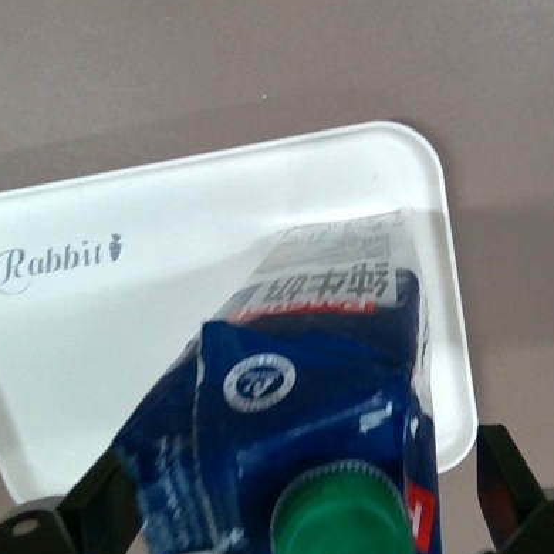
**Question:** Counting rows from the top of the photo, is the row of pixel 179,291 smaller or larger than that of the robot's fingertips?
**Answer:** smaller

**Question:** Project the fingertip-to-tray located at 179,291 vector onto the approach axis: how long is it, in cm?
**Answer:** around 16.3 centimeters

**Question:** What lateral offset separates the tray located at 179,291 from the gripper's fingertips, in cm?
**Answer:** left 8.9 centimeters

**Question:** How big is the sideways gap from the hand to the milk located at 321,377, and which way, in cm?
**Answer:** right 0.4 centimeters

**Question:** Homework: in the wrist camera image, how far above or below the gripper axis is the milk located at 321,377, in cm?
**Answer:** up 3.1 centimeters

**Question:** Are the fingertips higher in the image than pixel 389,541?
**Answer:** yes

